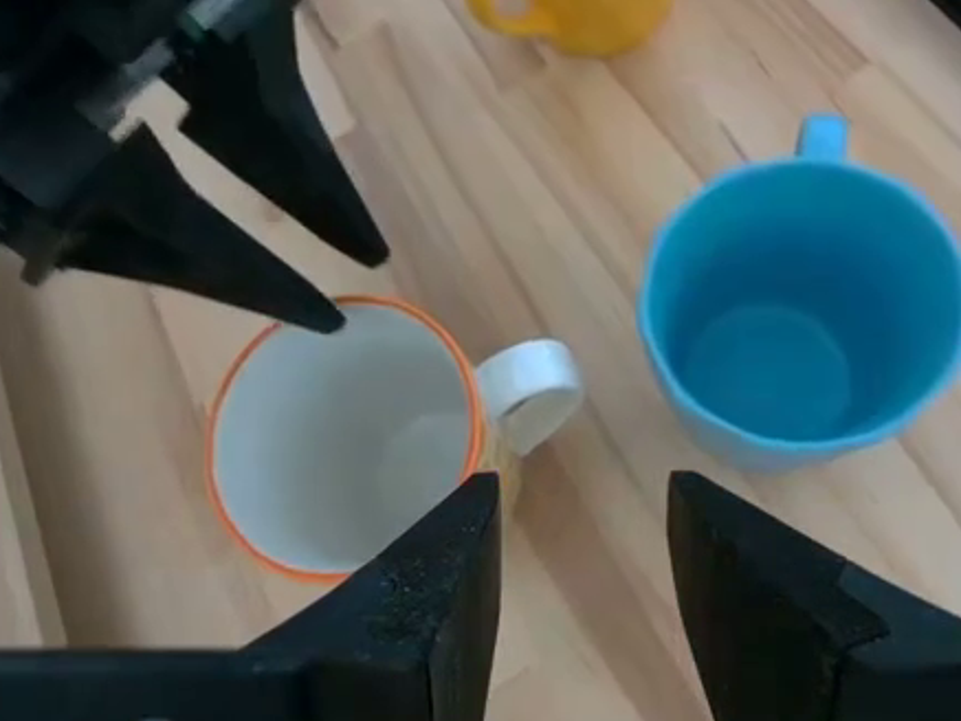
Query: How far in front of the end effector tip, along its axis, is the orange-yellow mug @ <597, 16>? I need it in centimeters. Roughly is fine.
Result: 26 cm.
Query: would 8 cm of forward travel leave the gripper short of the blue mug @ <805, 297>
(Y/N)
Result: Y.
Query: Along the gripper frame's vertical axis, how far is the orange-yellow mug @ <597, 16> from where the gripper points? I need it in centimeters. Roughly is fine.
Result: Up by 10 cm.
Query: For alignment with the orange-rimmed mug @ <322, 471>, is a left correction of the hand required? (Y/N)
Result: Y.
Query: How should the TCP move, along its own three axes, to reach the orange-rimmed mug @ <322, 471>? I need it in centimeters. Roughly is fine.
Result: Left by 8 cm, then down by 6 cm, then forward by 13 cm.
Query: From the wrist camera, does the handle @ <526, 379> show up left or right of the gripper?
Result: Left.
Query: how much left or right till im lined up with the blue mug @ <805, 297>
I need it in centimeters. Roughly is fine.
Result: Right by 10 cm.
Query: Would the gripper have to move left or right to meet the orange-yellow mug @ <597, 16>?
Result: Right.
